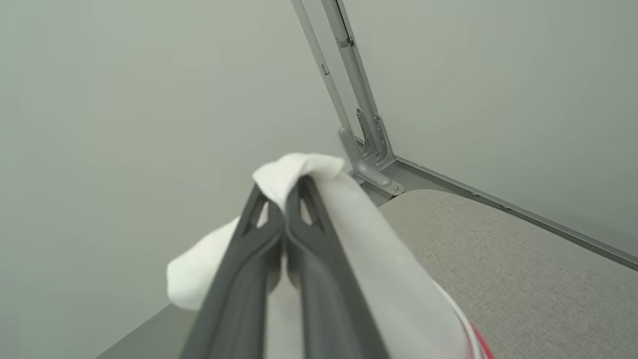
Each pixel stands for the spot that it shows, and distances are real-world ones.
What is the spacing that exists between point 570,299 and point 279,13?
61.7 cm

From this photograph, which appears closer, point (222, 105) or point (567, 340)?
point (567, 340)

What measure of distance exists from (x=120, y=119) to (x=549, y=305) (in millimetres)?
672

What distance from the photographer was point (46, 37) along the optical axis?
527 millimetres

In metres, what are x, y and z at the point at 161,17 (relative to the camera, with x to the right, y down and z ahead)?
(-0.267, -0.276, 0.603)

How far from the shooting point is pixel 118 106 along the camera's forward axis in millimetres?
623

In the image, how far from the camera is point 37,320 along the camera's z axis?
693 millimetres

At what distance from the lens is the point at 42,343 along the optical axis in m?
0.715

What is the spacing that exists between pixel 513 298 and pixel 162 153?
23.23 inches

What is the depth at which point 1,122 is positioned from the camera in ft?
1.766

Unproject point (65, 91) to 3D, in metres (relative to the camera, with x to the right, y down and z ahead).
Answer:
(-0.415, -0.142, 0.569)

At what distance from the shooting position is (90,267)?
70.7cm

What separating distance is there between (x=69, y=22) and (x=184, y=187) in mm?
357

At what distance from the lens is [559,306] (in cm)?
46.5

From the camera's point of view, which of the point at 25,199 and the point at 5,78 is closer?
the point at 5,78

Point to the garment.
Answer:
[378,272]

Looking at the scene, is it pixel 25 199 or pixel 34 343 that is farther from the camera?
pixel 34 343

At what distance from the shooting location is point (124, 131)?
0.643 metres
